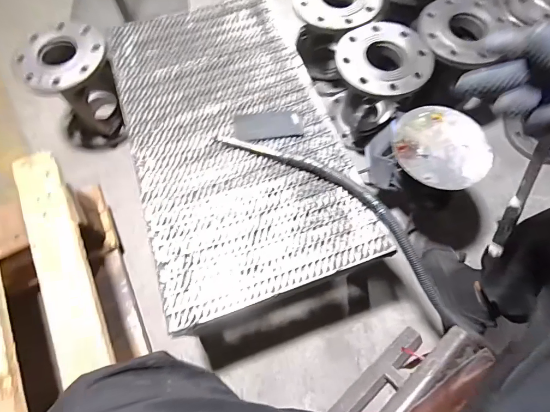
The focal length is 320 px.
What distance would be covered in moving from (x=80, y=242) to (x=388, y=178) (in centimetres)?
62.2

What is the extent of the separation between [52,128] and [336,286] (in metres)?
0.830

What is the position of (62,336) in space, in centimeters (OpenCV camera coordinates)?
(-34.5, 21.2, 52.3)

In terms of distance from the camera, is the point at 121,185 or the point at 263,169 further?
the point at 121,185

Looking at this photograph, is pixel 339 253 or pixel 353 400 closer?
pixel 339 253

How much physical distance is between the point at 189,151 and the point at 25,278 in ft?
1.249

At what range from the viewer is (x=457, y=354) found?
46.0cm

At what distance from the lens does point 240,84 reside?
68.4 centimetres

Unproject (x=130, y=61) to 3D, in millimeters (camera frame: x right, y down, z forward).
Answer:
(-312, -312, 697)

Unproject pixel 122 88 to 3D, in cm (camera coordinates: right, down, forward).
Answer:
(-31.9, -24.6, 67.6)

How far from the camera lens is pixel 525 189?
318mm

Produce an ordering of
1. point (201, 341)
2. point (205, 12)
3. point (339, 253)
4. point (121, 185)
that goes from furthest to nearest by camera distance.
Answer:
point (121, 185)
point (205, 12)
point (201, 341)
point (339, 253)

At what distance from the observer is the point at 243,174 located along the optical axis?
0.605 meters

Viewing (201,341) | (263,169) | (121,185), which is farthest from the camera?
(121,185)

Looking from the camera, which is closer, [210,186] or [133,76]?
[210,186]

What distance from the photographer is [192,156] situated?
62.4 centimetres

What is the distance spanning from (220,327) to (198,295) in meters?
0.203

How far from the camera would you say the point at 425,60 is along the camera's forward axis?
671mm

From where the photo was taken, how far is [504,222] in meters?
0.334

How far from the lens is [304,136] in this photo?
63.3 cm

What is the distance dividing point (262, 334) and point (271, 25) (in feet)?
2.301

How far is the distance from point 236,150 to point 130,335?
1.415 ft

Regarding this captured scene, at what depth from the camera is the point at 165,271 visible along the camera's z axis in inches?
21.09
